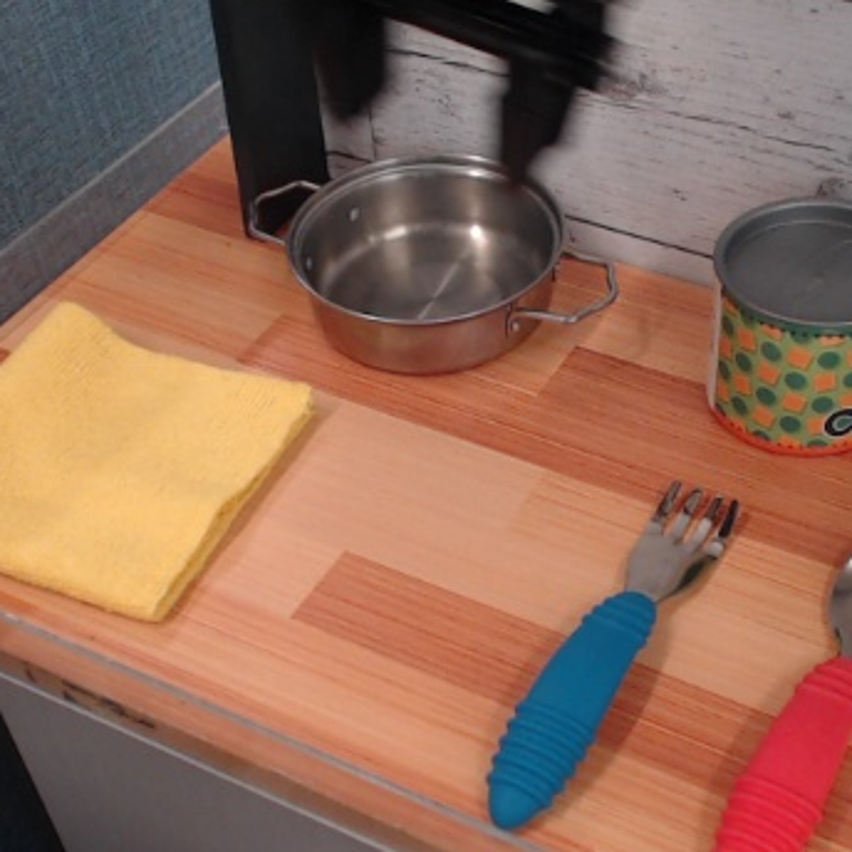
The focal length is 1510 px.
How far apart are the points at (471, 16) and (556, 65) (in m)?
0.027
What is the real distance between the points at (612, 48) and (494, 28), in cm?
3.1
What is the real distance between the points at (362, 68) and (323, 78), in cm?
1.4
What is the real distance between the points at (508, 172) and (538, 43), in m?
0.044
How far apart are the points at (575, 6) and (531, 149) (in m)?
0.039
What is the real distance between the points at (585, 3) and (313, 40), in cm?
8.5
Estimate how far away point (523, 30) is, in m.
0.373
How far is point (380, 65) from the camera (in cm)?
43.3
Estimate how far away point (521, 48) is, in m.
0.371
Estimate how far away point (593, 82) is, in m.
0.379
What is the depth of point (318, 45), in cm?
40.6
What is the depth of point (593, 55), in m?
0.374
